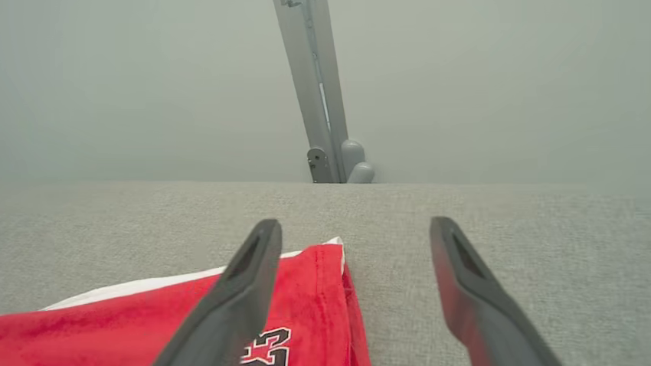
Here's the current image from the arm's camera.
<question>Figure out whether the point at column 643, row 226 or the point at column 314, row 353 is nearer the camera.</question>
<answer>The point at column 314, row 353</answer>
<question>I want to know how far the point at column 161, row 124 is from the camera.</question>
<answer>~681 millimeters</answer>
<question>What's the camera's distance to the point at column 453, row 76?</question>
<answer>~514 millimeters</answer>
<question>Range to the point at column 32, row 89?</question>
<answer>~703 millimeters</answer>
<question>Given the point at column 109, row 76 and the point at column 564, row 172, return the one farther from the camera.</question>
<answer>The point at column 109, row 76</answer>
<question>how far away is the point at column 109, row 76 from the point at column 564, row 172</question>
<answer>~746 millimeters</answer>
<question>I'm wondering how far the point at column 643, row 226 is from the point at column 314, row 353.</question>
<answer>~239 millimeters</answer>
